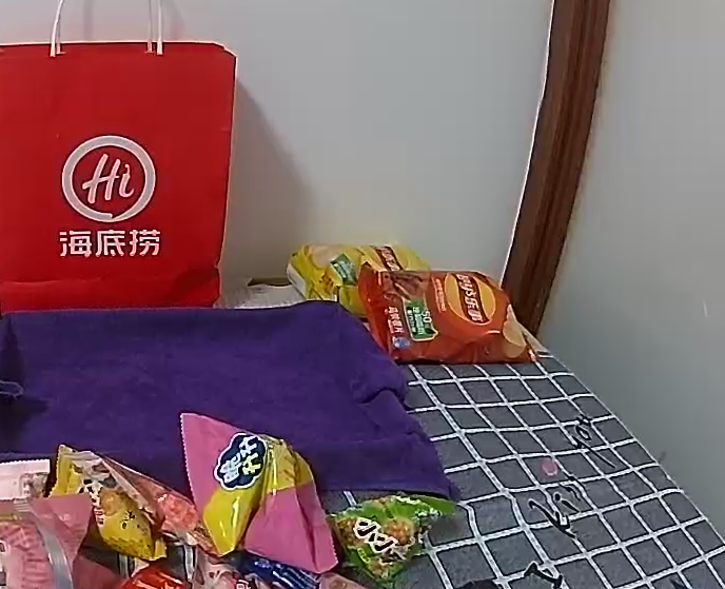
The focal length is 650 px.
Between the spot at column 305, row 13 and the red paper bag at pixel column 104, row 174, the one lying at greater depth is the spot at column 305, row 13.
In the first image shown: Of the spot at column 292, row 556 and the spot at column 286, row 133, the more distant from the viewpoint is the spot at column 286, row 133.
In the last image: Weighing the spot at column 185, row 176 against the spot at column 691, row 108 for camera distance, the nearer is the spot at column 185, row 176.
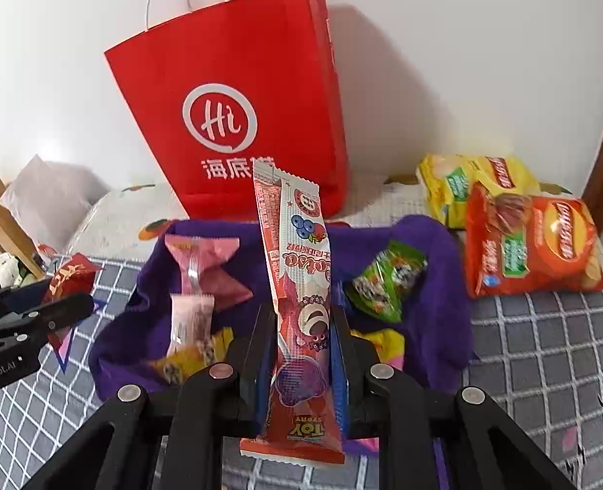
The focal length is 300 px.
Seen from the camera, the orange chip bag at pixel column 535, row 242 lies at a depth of 237 mm.
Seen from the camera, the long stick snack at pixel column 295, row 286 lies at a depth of 109 mm.
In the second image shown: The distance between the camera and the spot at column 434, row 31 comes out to 270 mm.
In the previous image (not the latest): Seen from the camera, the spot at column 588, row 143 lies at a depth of 852 mm.
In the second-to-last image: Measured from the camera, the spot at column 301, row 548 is 362 mm away.
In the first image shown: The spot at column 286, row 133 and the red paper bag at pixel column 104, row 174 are 250 mm apart.
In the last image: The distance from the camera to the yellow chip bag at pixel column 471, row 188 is 306 mm.
